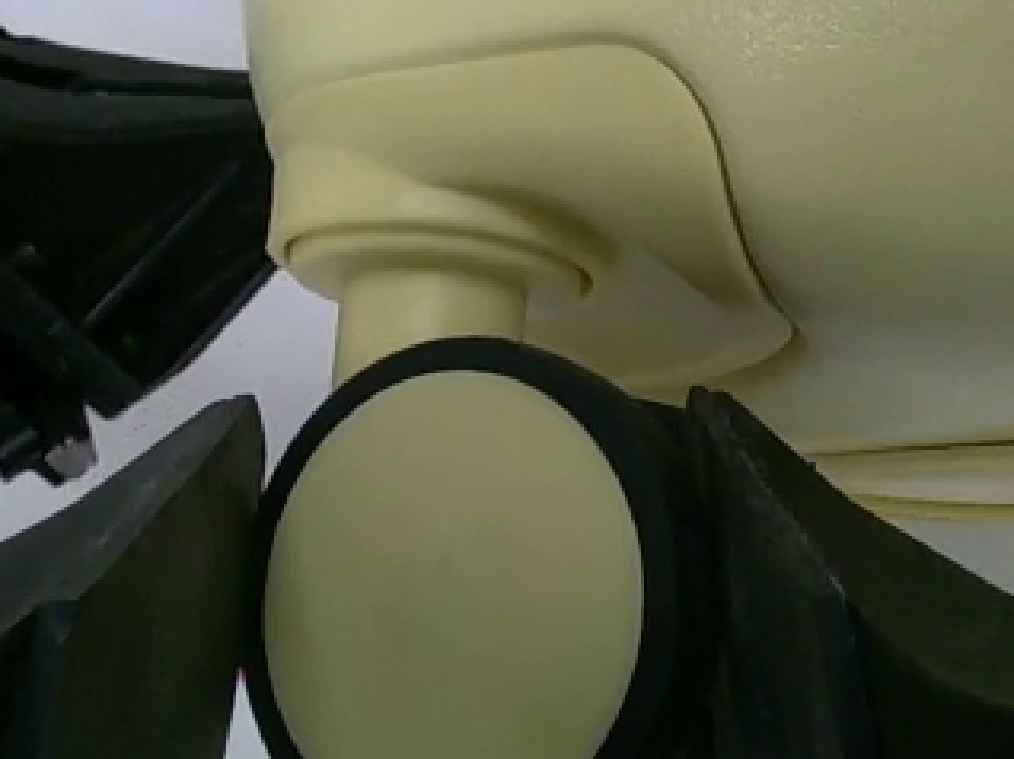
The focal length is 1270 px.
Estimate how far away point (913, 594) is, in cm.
8.6
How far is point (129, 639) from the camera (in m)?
0.097
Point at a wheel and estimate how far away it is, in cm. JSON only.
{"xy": [486, 607], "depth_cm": 12.2}
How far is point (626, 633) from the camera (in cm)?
11.7
